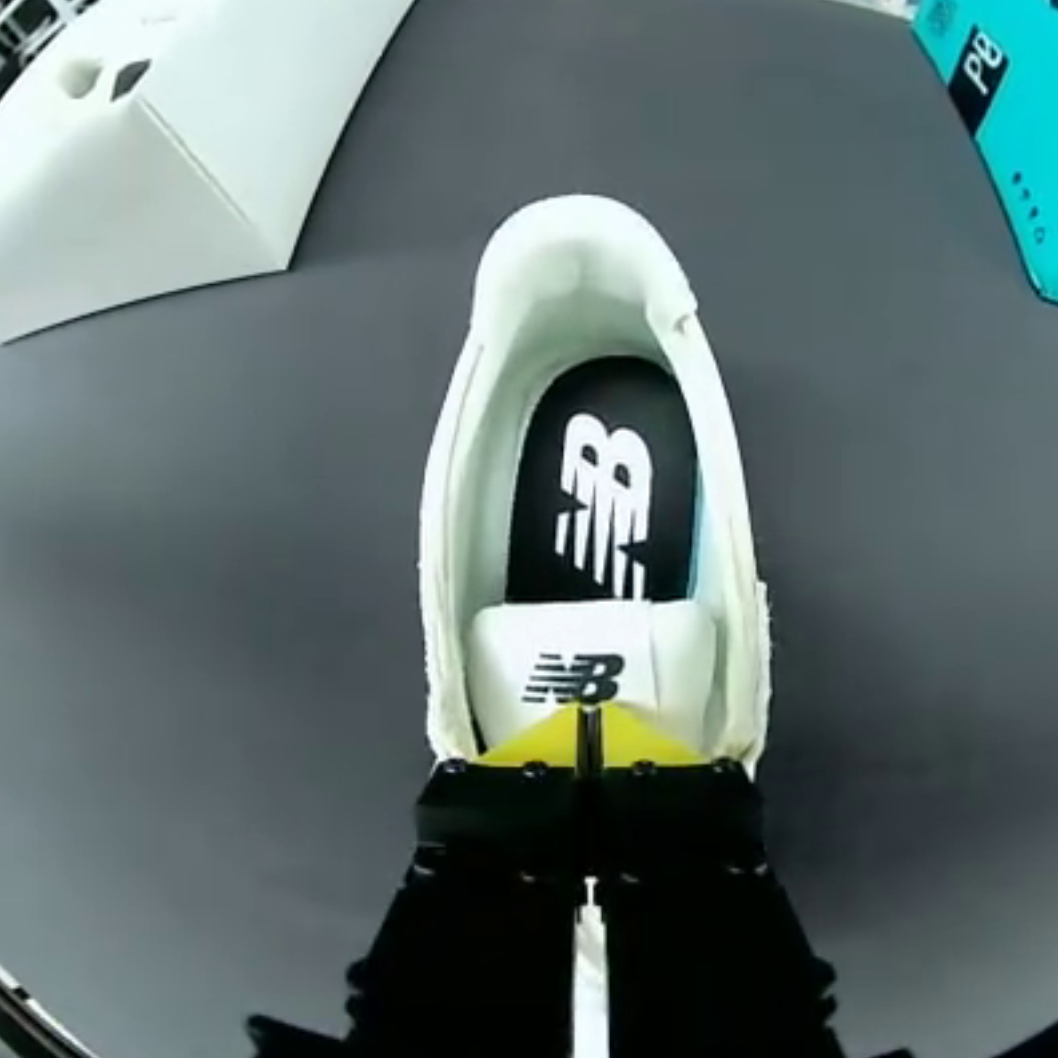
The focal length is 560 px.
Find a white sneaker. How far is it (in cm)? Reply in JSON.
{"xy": [586, 503], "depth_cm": 17.1}
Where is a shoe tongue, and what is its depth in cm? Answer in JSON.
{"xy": [639, 655], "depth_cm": 11.3}
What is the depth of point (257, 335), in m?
0.238
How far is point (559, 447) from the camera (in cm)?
17.4
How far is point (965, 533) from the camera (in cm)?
20.5
